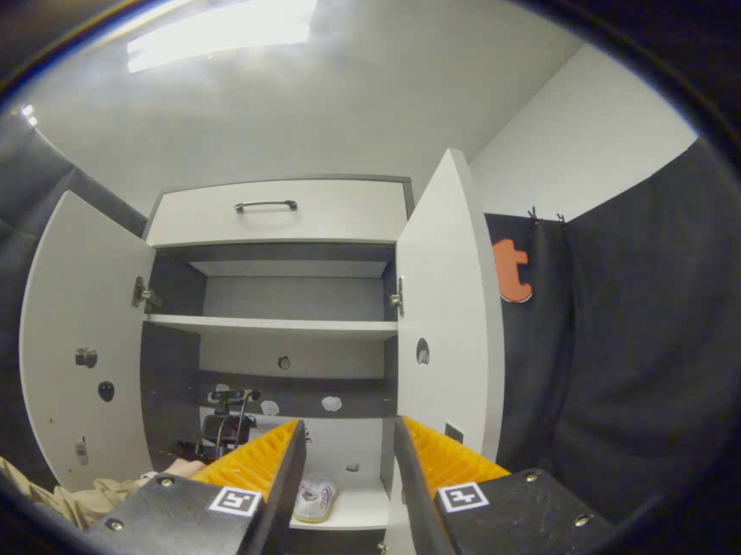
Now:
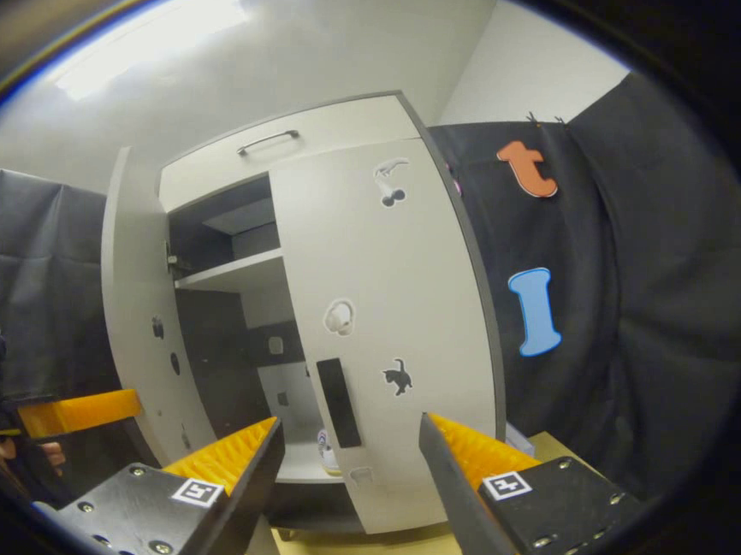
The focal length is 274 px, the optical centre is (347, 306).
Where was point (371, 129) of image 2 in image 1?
[367, 219]
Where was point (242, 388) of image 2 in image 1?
[183, 424]
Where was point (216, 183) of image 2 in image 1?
[208, 233]
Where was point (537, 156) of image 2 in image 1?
[523, 258]
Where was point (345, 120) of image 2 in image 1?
[346, 202]
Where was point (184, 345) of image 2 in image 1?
[139, 374]
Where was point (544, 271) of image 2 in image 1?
hidden
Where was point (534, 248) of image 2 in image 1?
hidden
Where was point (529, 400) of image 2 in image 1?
hidden
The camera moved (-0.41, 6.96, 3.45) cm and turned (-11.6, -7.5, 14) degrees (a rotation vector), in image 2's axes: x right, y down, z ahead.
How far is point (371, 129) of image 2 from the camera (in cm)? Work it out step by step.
In image 1: (367, 219)
Lens distortion: too large to triangulate
Estimated depth ≈ 37.0 cm
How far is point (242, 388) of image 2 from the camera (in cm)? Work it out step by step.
In image 1: (183, 424)
Lens distortion: too large to triangulate
Estimated depth ≈ 58.6 cm
